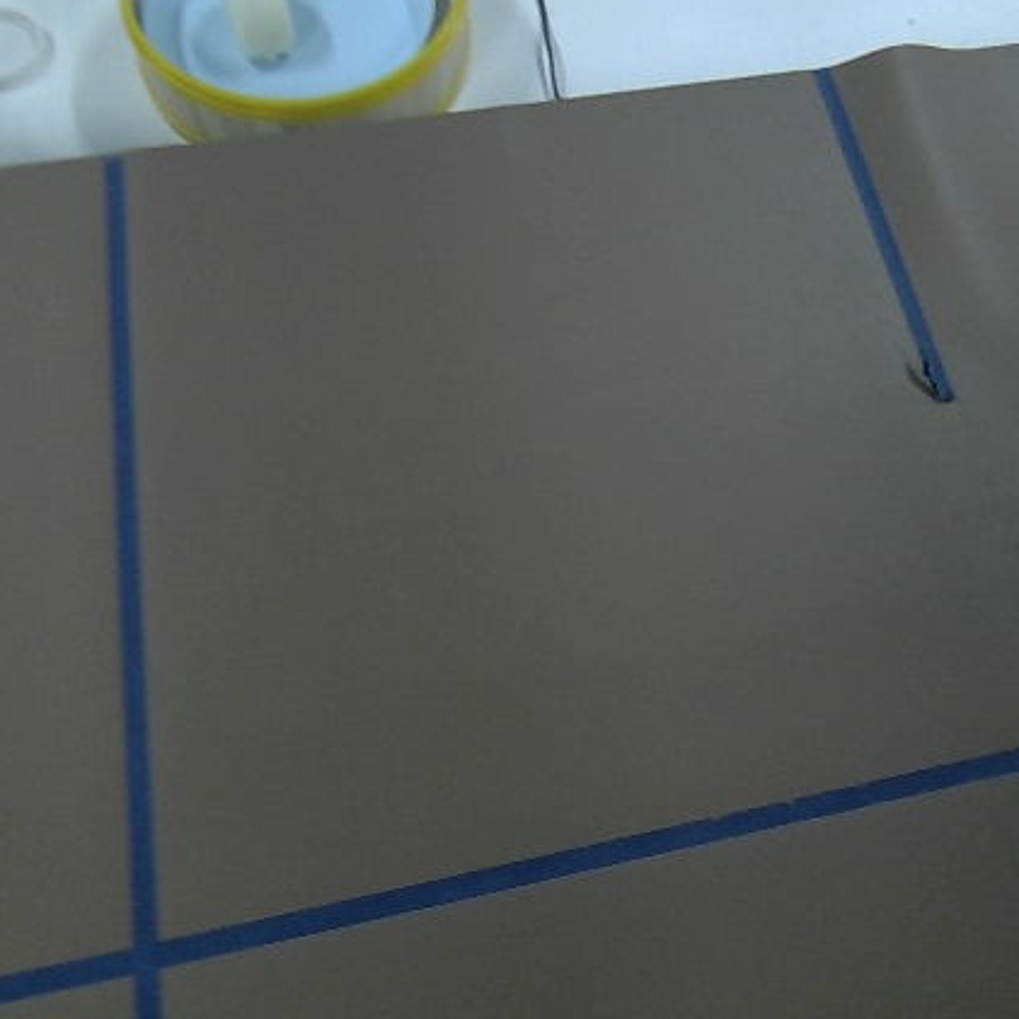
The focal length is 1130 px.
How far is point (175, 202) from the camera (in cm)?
57.9
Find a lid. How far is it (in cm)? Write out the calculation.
Location: (279, 1)
Opposite edges: (139, 0), (434, 0)
Size in the image = 434 - 139 = 295 px
Real size ~ 17.8 cm
Depth = focal length * real size / size in the image = 1130 * 17.8 / 295 = 68.2 cm
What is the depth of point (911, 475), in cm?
54.6
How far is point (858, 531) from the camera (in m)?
0.53
